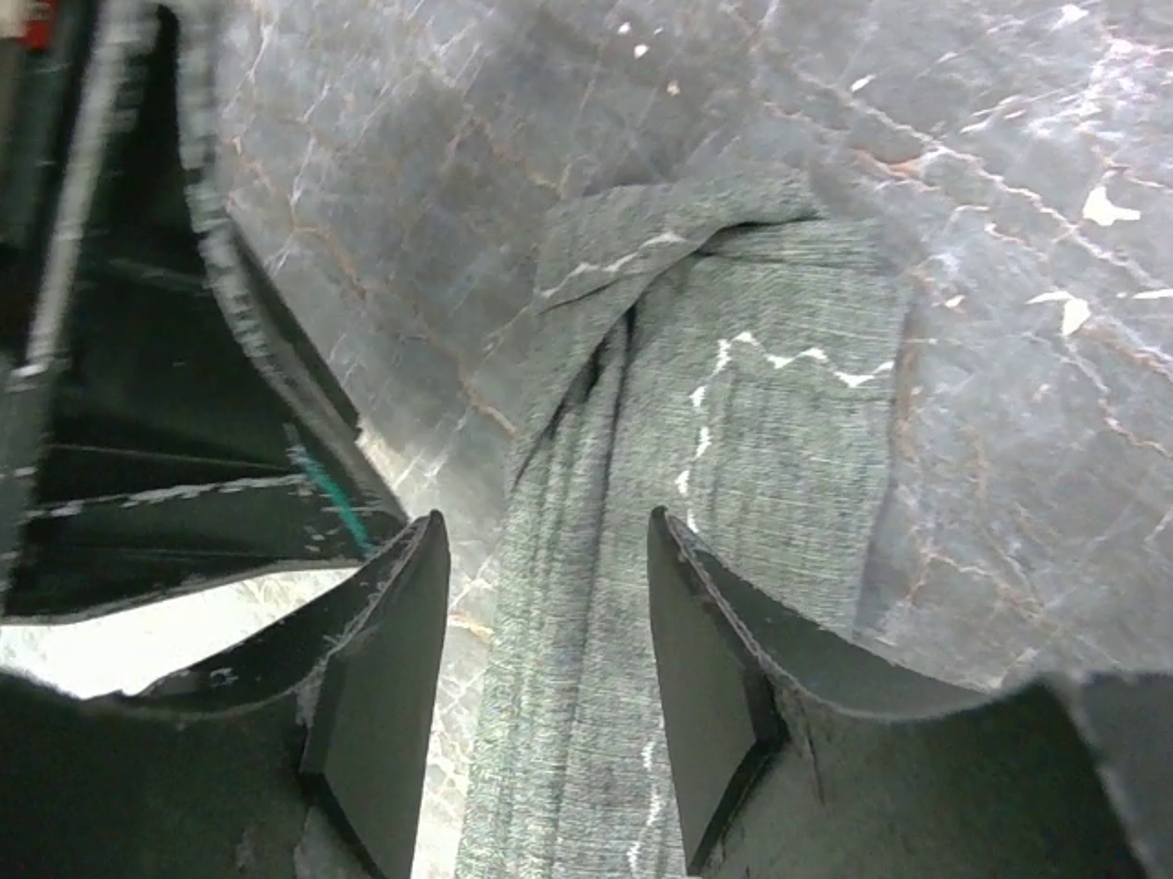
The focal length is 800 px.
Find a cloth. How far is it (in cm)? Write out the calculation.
Pixel: (717, 303)
Endpoints: (508, 507), (864, 560)
Size in the image = sqrt((864 - 508)^2 + (560 - 507)^2) = 360 px
True size: about 8.6 cm
Depth = focal length * true size / size in the image = 800 * 8.6 / 360 = 19.1 cm
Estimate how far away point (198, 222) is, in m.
0.10
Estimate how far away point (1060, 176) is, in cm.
18.4
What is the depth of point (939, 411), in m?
0.19
